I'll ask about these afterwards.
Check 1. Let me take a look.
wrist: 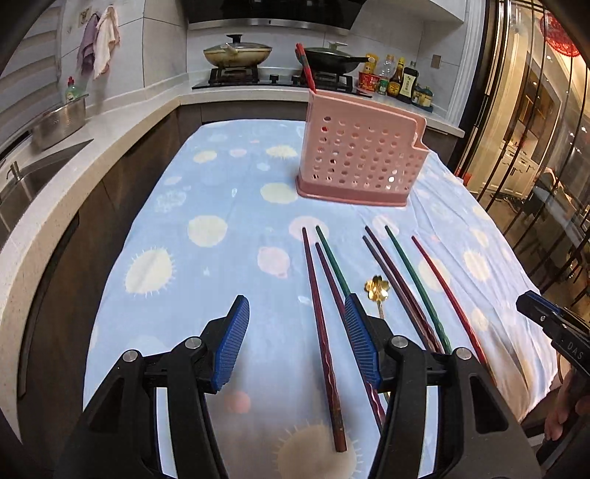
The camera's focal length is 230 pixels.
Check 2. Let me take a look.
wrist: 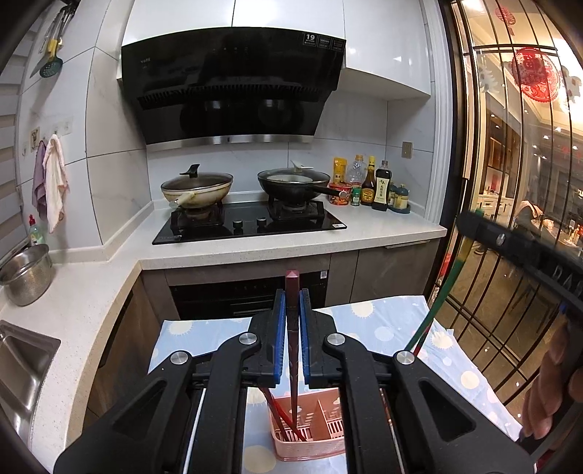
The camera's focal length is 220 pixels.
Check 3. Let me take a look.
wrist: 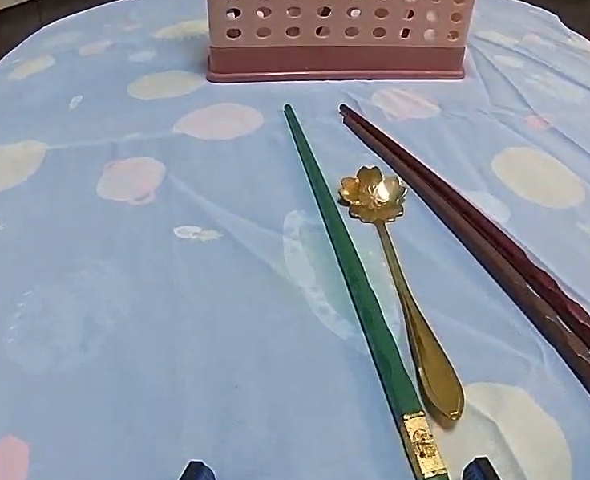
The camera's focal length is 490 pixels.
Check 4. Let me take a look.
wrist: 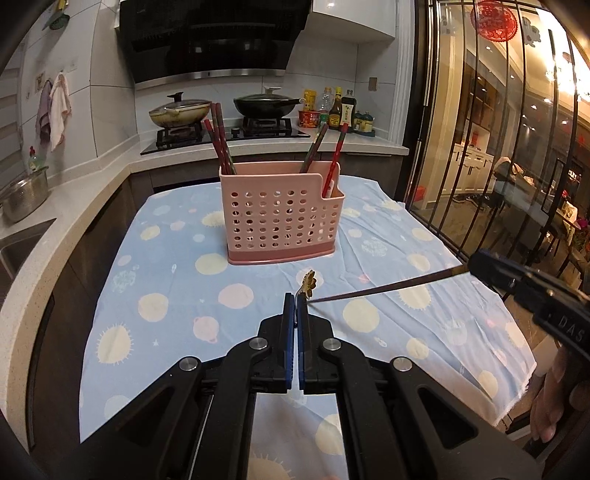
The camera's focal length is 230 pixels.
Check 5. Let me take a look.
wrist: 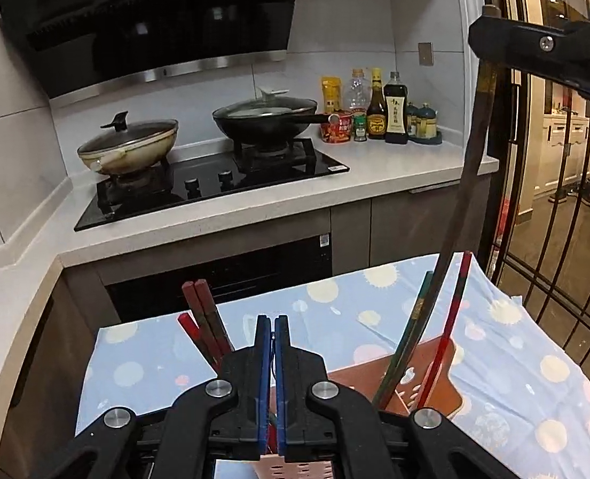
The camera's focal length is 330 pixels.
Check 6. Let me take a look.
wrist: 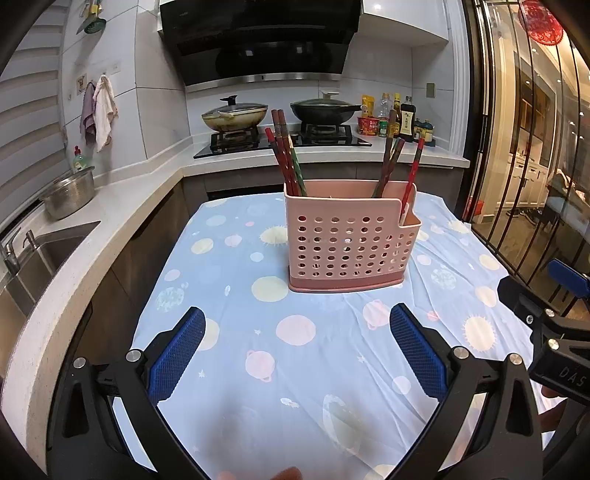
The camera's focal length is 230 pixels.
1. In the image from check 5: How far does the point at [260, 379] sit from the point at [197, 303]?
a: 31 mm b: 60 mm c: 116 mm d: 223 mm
c
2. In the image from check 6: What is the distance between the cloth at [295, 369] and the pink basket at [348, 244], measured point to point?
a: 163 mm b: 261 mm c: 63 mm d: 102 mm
a
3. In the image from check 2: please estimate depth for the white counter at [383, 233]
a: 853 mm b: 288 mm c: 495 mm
a
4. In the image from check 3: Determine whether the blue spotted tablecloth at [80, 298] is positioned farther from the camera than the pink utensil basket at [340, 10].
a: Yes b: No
b
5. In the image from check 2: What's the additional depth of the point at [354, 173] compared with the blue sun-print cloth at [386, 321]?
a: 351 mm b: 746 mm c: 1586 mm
b
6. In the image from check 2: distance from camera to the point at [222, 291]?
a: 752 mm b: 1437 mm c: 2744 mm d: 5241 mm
a
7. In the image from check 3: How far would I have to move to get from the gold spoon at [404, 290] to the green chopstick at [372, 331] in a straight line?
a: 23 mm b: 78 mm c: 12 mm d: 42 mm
a
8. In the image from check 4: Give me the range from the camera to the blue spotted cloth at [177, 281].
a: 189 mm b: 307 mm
b
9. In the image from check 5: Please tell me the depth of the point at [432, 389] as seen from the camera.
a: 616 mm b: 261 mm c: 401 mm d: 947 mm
b
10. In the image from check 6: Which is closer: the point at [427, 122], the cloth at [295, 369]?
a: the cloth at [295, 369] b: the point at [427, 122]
a
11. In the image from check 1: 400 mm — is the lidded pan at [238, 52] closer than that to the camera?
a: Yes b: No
b
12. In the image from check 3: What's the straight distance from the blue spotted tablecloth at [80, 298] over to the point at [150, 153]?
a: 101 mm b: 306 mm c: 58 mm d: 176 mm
a
